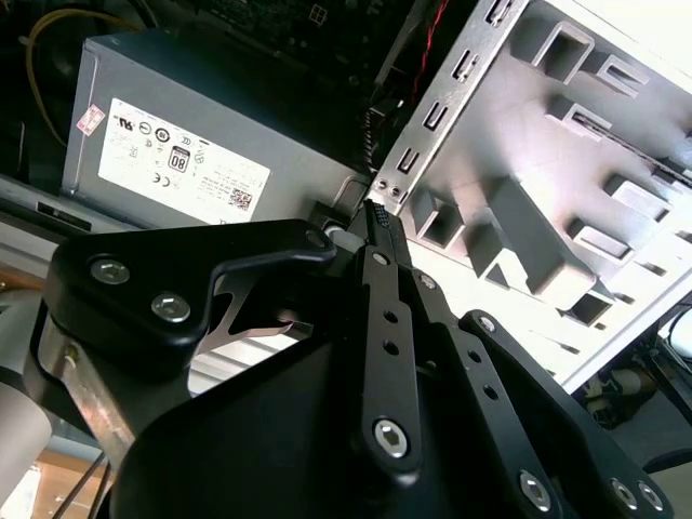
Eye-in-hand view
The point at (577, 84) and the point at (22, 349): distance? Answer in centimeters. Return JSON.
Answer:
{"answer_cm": 56.0}
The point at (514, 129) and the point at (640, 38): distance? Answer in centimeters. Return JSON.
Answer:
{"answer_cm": 10.2}
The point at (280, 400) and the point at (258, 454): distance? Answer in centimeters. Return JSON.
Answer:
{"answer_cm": 1.1}
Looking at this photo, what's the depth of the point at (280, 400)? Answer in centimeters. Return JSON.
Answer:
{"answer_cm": 7.2}
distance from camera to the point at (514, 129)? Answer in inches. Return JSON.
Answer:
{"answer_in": 13.5}
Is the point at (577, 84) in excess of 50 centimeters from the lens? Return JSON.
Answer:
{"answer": false}
